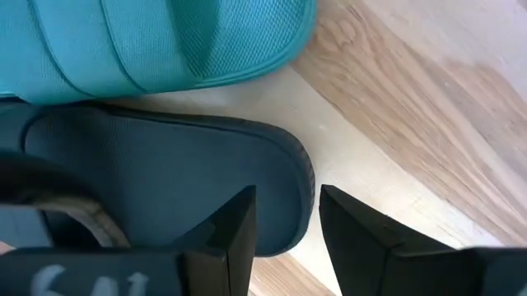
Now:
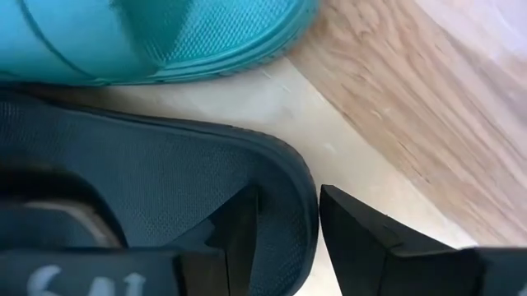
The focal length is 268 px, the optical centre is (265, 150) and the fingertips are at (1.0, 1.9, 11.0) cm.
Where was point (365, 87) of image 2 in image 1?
[347, 83]
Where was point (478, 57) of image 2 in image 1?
[426, 60]
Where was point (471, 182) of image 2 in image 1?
[421, 146]
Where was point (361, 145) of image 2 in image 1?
[346, 125]
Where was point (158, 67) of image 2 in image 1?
[198, 81]
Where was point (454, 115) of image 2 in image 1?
[410, 101]
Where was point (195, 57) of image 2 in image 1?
[225, 73]
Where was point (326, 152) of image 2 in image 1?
[320, 132]
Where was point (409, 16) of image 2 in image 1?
[376, 31]
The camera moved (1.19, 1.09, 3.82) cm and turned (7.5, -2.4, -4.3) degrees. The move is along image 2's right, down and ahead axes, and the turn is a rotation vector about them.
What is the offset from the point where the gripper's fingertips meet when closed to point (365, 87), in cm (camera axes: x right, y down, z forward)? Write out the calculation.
Match in image 1: (347, 83)
Lens distortion: small
With the camera's turn undone = (347, 83) rotated by (-7.5, 2.4, 4.3) degrees = (361, 125)
Disparity in y = 125 - 87 = 38 px
Pixels from centre = 125 - 150 = -25 px
Depth = (focal length * move down - pixels from centre * move ahead) / disparity = (268 * 1.09 - (-25) * 3.82) / 38 = (292.12 - (-95.5)) / 38 = 387.62 / 38 = 10.2 cm
Right of the camera = (x - centre x) * depth / focal length = (365 - 265) * 10.2 / 268 = 3.8 cm
Down from the camera = (y - centre y) * depth / focal length = (87 - 150) * 10.2 / 268 = -2.4 cm
From the fingertips = (right, down, depth) - fingertips = (3.8, -2.4, 10.2) - (1.0, 1.9, 11.0) = (2.8, -4.3, -0.8) cm
If I closed now, would that point be between the fingertips? no
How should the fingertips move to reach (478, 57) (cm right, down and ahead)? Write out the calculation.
Match in image 1: (426, 60)
Lens distortion: small
With the camera's turn undone = (426, 60) rotated by (-7.5, 2.4, 4.3) degrees = (441, 108)
Disparity in y = 108 - 57 = 51 px
Pixels from centre = 108 - 150 = -42 px
Depth = (focal length * move down - pixels from centre * move ahead) / disparity = (268 * 1.09 - (-42) * 3.82) / 51 = (292.12 - (-160.44)) / 51 = 452.56 / 51 = 8.9 cm
Right of the camera = (x - centre x) * depth / focal length = (478 - 265) * 8.9 / 268 = 7.1 cm
Down from the camera = (y - centre y) * depth / focal length = (57 - 150) * 8.9 / 268 = -3.1 cm
From the fingertips = (right, down, depth) - fingertips = (7.1, -3.1, 8.9) - (1.0, 1.9, 11.0) = (6.1, -5.0, -2.1) cm
If I closed now, would that point be between the fingertips? no
